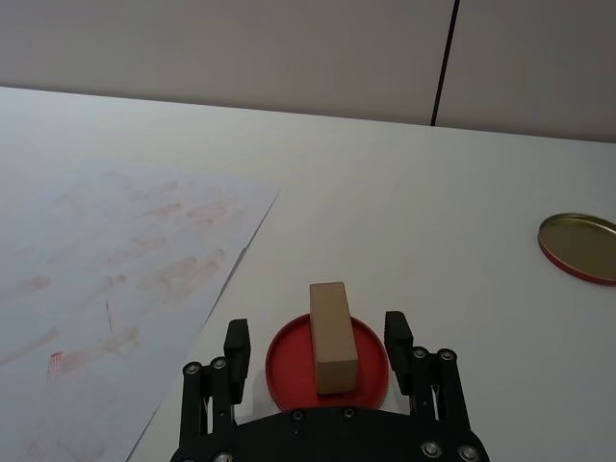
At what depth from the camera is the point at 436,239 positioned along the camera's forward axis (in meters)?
0.277

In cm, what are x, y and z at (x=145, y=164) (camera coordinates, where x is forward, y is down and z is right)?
(36.2, -6.4, -15.4)

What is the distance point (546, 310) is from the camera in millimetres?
230

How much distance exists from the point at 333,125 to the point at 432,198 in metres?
0.144

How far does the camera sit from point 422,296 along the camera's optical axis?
242 mm

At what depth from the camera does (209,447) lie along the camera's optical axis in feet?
0.334

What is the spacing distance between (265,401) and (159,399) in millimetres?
56

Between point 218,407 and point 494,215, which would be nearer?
point 218,407

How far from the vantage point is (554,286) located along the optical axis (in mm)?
242

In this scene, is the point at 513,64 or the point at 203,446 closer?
the point at 203,446

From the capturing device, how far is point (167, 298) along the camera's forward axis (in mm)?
247

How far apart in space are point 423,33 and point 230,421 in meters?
0.352

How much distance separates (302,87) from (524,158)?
0.231 m

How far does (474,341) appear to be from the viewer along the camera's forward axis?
0.711 feet

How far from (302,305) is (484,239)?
14.2cm

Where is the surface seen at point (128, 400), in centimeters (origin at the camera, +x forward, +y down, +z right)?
(19.8, 8.9, -9.4)

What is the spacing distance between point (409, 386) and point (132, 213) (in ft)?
0.845

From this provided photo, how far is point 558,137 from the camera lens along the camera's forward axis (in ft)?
1.218

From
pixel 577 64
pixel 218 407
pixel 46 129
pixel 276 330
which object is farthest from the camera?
pixel 46 129

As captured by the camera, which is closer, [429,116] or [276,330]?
[276,330]

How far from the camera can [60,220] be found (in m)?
0.306

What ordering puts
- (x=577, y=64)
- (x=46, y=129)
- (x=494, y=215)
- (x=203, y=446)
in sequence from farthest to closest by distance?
(x=46, y=129)
(x=577, y=64)
(x=494, y=215)
(x=203, y=446)

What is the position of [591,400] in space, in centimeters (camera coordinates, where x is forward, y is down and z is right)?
(18.9, 8.6, 14.4)
